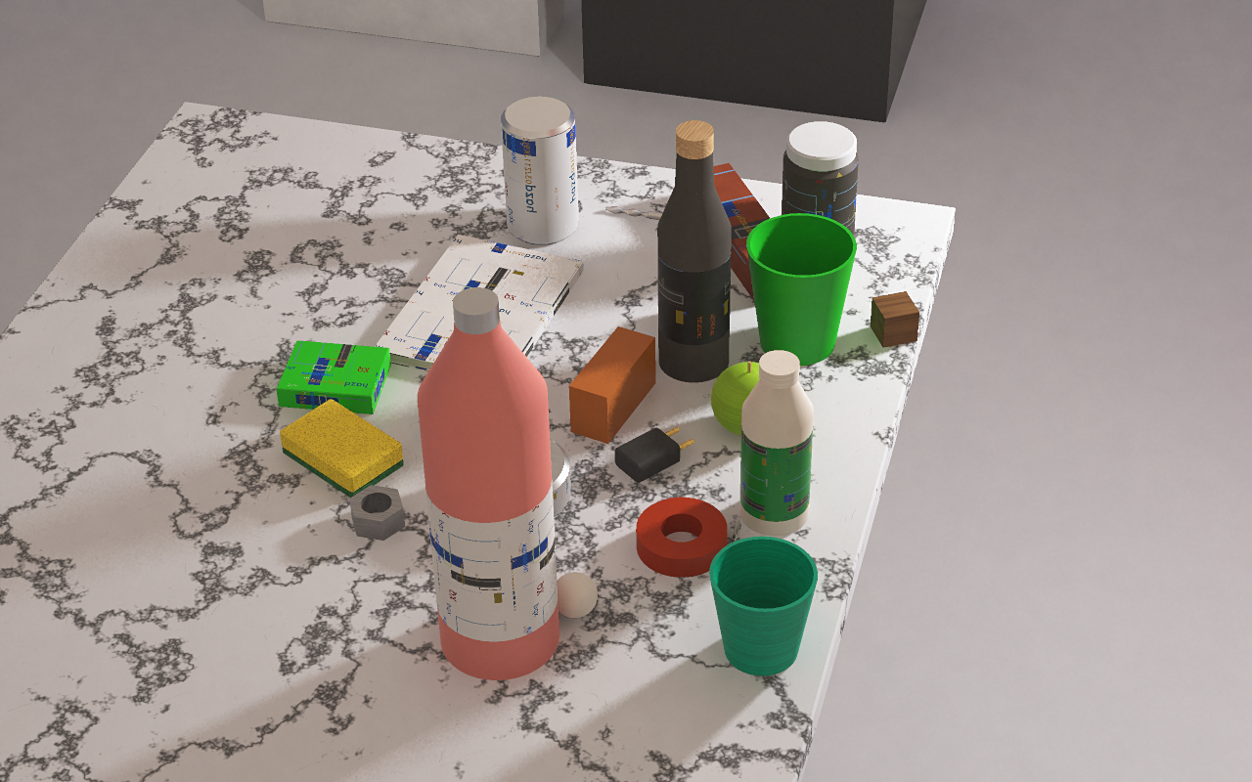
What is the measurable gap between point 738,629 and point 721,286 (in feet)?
1.16

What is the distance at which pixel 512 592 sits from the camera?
62.16 inches

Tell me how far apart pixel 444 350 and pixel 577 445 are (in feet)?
1.17

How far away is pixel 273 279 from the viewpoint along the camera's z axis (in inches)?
79.37

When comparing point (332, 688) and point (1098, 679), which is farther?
point (1098, 679)

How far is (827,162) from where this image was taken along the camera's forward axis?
6.392ft

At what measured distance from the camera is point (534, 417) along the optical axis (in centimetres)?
149.9

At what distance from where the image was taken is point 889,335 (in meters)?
1.92

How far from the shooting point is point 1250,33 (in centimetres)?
405.7

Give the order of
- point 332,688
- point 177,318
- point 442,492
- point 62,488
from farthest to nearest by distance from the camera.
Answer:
point 177,318, point 62,488, point 332,688, point 442,492

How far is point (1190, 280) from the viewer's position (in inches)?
137.27

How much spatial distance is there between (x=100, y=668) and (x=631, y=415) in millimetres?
479

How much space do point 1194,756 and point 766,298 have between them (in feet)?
3.83

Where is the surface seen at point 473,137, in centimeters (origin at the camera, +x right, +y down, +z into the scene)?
(-25.9, -43.2, 383.3)

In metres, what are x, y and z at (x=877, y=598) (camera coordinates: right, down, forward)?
(0.331, 0.273, 2.957)

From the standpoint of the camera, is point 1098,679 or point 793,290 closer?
point 793,290

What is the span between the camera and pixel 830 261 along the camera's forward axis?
1910 millimetres
